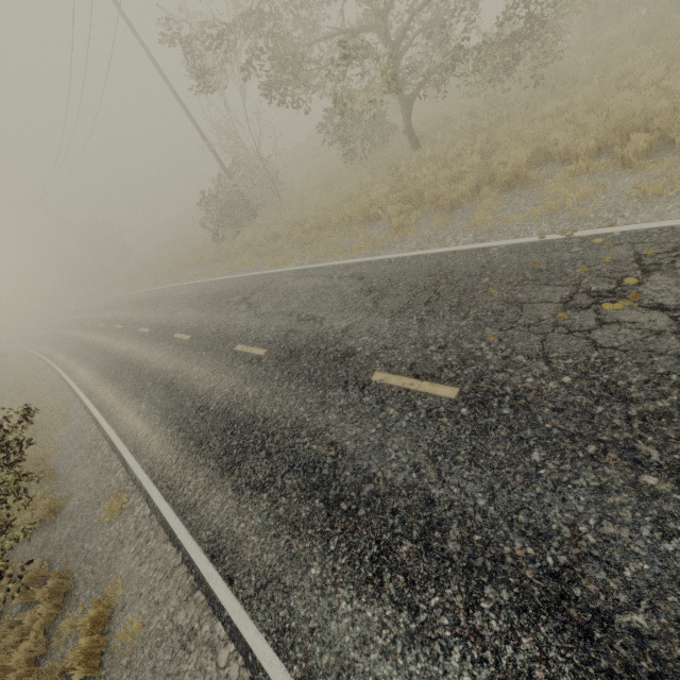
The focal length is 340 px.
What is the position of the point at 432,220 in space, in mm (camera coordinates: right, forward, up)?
(2476, 9055, 3183)

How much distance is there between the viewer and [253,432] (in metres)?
6.32

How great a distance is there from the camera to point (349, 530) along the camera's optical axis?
161 inches

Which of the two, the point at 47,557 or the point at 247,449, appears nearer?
the point at 247,449

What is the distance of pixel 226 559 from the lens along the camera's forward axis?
477 centimetres

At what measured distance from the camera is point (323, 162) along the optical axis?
22516 mm

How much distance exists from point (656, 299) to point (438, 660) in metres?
4.56

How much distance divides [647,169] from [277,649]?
30.4 feet

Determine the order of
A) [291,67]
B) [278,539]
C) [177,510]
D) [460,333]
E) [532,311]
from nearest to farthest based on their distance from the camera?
1. [278,539]
2. [532,311]
3. [460,333]
4. [177,510]
5. [291,67]

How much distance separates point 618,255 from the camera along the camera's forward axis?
4.91 m

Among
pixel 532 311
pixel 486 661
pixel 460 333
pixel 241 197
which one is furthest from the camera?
pixel 241 197

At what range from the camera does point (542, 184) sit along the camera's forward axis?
7.66 metres

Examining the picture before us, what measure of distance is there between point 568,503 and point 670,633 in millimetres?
965

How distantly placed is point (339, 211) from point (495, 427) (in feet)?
37.7

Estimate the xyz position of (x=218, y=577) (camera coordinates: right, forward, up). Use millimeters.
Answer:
(-1666, 4656, -3252)

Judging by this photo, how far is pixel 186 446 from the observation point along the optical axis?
7.23 metres

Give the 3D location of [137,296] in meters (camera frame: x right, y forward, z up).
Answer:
(-14.17, 23.80, 3.01)

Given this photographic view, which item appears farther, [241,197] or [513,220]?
[241,197]

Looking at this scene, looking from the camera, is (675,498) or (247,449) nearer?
(675,498)

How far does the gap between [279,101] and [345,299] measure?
8701mm

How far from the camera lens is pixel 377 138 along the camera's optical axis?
15734 mm

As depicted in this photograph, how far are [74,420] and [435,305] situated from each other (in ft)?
46.0
